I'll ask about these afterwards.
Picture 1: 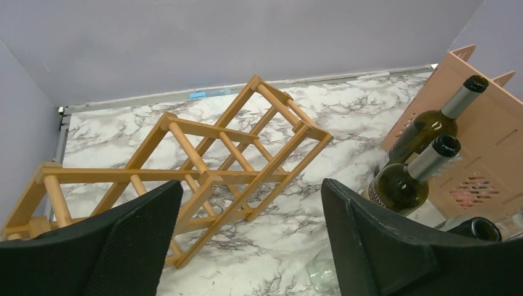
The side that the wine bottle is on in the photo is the right.
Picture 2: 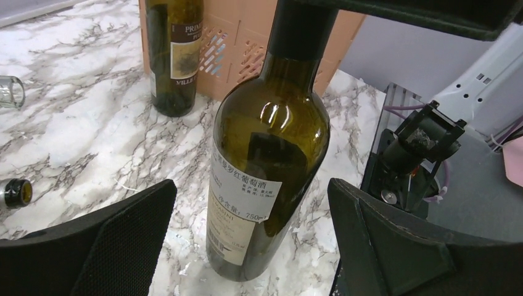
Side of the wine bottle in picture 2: left.
